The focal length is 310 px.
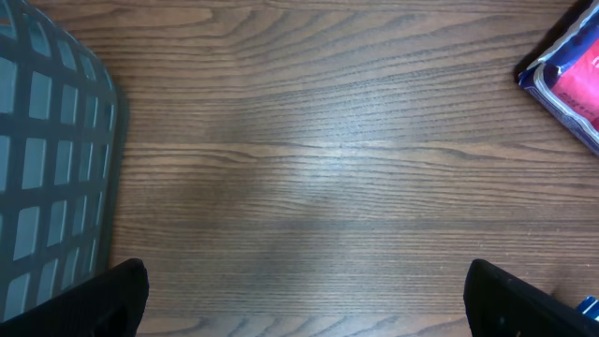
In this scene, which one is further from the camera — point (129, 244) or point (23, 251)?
point (129, 244)

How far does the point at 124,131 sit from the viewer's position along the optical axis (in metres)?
0.278

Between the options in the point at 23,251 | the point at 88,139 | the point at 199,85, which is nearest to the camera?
the point at 23,251

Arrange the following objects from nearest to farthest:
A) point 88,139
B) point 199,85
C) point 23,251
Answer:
point 23,251 < point 88,139 < point 199,85

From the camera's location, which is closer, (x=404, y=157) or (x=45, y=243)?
(x=45, y=243)

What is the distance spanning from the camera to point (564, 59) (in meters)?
0.239

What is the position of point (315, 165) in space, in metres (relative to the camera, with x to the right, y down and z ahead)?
(0.013, -0.004, 0.283)

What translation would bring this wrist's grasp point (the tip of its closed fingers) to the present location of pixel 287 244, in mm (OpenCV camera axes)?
(-12, 36, 188)

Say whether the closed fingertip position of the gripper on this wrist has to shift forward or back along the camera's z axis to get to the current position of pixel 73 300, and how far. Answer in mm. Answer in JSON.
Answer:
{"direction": "back", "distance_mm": 27}

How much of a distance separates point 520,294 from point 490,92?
0.272 metres

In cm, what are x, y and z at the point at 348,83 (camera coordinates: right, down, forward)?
(4.4, -8.0, 28.2)

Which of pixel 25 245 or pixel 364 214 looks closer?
pixel 25 245

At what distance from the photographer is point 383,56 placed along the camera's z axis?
11.11 inches

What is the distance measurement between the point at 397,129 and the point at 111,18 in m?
0.283

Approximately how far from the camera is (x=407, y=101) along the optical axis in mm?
283

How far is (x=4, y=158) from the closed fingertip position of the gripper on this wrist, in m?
0.149

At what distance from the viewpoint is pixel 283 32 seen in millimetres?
280

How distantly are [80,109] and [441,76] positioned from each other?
0.956 ft

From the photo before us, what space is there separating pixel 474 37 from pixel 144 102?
314 mm

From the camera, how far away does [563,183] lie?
289 mm

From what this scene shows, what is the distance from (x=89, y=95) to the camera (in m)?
0.200

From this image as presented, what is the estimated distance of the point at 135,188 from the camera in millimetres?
279

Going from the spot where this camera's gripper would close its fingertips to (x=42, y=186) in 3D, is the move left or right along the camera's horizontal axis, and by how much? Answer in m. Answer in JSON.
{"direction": "left", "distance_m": 0.142}

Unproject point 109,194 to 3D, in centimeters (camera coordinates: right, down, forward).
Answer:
(-16.9, 2.2, 26.6)

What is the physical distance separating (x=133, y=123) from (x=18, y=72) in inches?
5.45

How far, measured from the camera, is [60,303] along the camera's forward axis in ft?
0.218

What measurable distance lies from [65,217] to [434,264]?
29.8 cm
